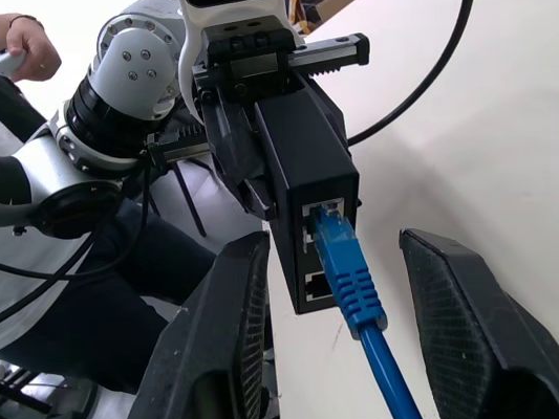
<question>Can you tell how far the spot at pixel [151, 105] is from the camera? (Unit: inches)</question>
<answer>Around 10.4in</answer>
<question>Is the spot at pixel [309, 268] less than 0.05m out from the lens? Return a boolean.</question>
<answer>False</answer>
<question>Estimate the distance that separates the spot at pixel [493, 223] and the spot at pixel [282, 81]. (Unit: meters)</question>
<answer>Around 0.136m</answer>
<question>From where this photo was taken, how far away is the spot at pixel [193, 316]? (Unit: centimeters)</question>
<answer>Around 6.8cm</answer>
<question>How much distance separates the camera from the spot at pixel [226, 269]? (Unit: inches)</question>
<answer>Around 3.1in</answer>
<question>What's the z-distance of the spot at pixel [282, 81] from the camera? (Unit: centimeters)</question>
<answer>Around 16.4cm</answer>
